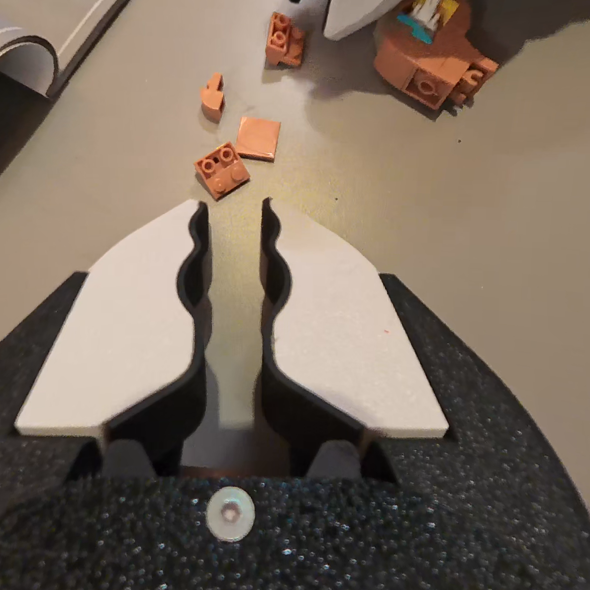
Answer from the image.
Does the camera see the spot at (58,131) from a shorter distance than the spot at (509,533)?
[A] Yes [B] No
B

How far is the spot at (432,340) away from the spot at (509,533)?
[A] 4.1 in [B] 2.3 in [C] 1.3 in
C

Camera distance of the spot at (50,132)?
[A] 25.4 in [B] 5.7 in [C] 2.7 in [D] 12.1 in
B

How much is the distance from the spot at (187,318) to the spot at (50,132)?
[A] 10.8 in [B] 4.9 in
B

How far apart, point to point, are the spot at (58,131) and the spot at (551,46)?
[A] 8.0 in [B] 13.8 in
A

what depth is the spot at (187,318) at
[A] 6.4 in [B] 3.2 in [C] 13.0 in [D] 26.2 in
B

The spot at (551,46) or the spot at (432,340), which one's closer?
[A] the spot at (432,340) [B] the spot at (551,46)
A

